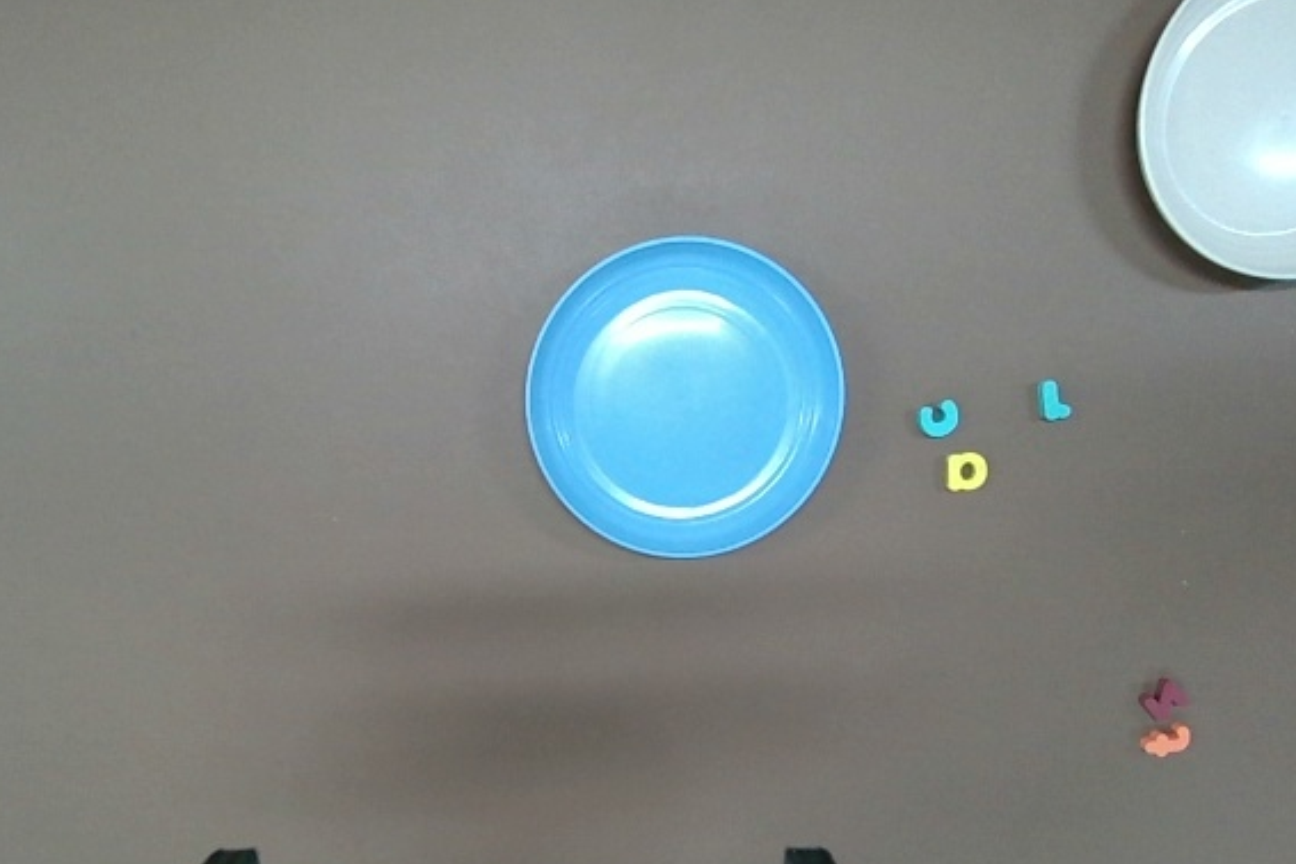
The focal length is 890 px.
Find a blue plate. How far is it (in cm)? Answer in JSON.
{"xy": [689, 364], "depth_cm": 56.3}
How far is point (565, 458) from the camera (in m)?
0.562
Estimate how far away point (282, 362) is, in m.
0.568
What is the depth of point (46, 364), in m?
0.568
